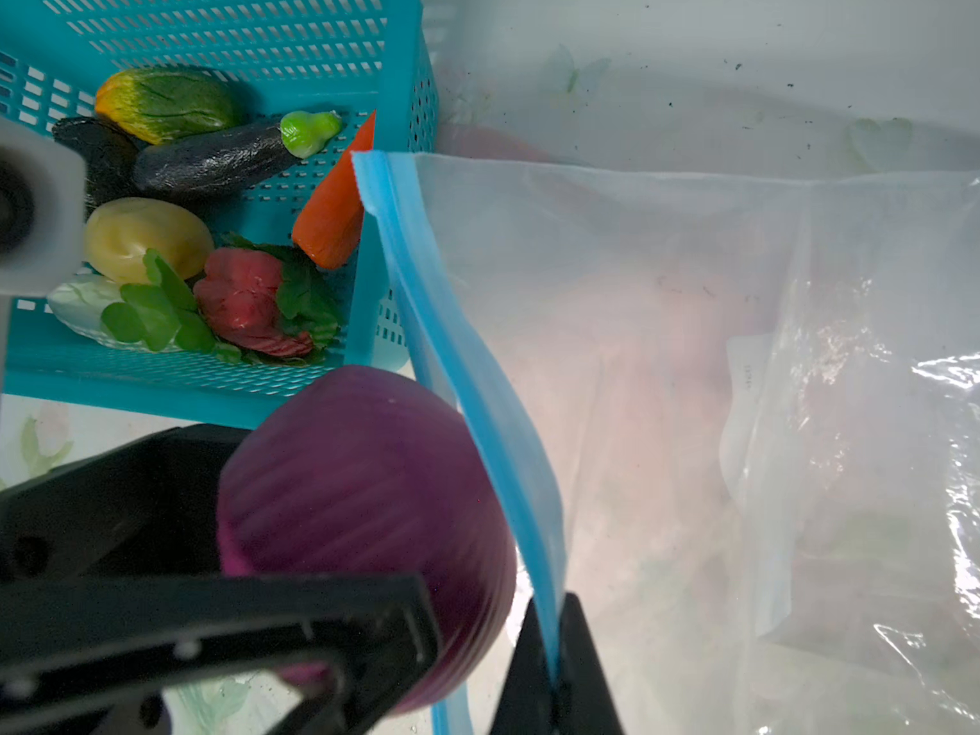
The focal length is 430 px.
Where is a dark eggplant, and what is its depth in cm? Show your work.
Location: (208, 158)
Edges: (135, 182), (332, 137)
Apparent span = √((332 − 135)² + (182 − 137)²) = 202 px
True span ≈ 14.0 cm
Distance from the camera = focal length × true span ÷ apparent span = 430 × 14.0 ÷ 202 = 29.8 cm
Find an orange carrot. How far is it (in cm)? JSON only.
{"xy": [331, 211], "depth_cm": 27.1}
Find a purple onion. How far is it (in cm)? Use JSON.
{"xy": [369, 498], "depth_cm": 8.1}
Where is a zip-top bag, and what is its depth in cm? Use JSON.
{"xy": [888, 399], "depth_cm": 24.3}
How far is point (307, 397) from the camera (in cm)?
9.3
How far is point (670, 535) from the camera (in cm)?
26.8
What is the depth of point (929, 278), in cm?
25.1
